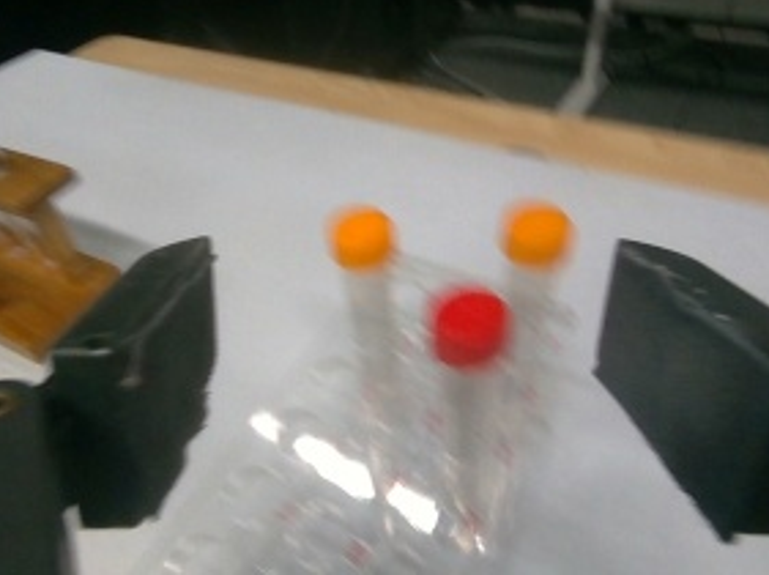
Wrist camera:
distance from camera to the red cap seen at (469, 310)	152 mm
the red cap seen at (469, 310) aperture needed	18 mm
